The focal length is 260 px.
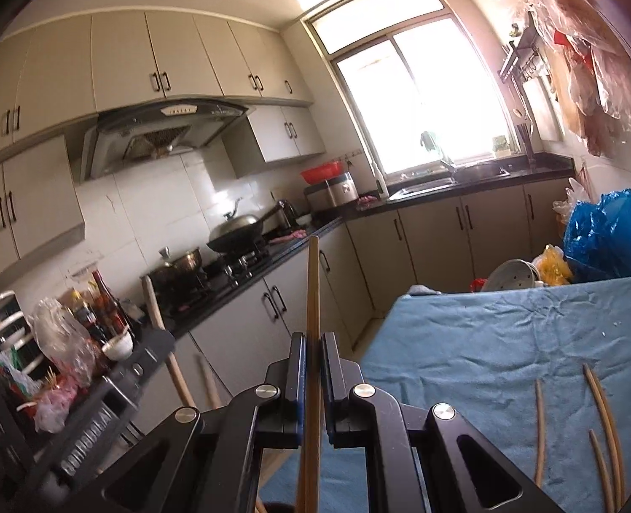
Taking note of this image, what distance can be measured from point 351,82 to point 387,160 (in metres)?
0.739

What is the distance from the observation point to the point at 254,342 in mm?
962

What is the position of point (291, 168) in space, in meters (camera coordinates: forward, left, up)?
(2.099, 0.199, 0.741)

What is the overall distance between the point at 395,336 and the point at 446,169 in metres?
1.576

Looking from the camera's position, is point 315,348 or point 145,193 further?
point 145,193

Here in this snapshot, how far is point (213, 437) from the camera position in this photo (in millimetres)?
57

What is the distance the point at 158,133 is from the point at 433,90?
5.831 feet

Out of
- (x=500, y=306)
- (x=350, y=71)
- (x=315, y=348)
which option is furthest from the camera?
(x=350, y=71)

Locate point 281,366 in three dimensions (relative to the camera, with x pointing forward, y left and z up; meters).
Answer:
(0.094, 0.013, -0.043)

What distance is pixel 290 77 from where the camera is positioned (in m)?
1.688

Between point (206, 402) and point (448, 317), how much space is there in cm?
80.2

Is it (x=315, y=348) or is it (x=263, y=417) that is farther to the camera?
(x=315, y=348)

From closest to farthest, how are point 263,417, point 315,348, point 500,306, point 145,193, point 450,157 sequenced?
point 263,417 → point 315,348 → point 500,306 → point 145,193 → point 450,157

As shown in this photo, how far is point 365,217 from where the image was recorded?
59.66 inches

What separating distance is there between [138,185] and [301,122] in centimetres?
127.6

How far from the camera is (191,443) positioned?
49mm

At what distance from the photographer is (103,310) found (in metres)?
0.688

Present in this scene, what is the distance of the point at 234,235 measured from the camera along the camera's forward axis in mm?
1194

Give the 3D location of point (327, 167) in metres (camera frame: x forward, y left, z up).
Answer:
(1.840, -0.089, 0.657)

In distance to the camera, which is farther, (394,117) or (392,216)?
(394,117)

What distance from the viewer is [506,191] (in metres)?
1.006

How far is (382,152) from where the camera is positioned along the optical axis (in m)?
1.916

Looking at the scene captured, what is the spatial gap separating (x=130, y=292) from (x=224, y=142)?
1149 mm
